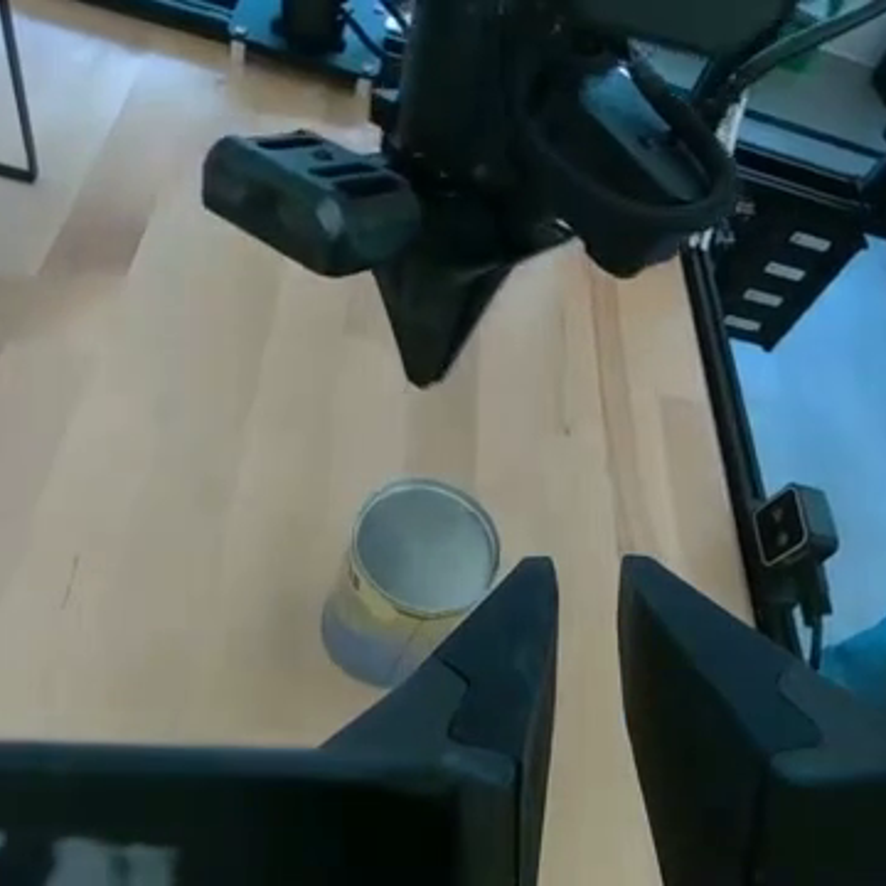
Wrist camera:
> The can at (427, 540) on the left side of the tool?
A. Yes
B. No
A
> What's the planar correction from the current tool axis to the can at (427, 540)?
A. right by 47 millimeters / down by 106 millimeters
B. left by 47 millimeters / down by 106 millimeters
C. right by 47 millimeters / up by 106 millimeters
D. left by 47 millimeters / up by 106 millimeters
B
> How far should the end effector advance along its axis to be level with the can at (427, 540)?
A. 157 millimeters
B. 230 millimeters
B
